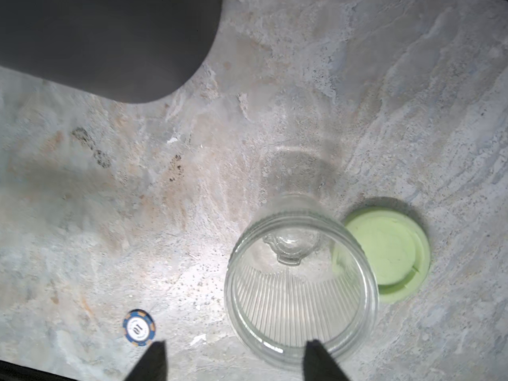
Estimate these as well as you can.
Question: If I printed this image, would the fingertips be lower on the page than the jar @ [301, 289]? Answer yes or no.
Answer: Yes.

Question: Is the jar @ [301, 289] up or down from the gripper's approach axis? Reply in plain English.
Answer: In the end effector's frame, the vertical direction toward the jar @ [301, 289] is down.

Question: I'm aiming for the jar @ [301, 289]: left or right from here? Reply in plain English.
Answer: Right for the jar @ [301, 289].

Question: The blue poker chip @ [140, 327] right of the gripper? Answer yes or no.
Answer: No.

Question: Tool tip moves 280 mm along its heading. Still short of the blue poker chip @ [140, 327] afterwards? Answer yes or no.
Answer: No.

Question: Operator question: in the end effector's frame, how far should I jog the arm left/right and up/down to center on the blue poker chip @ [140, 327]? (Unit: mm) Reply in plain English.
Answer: It's 105 mm to the left and 169 mm down.

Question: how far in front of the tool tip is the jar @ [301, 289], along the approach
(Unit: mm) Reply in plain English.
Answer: Still 138 mm.

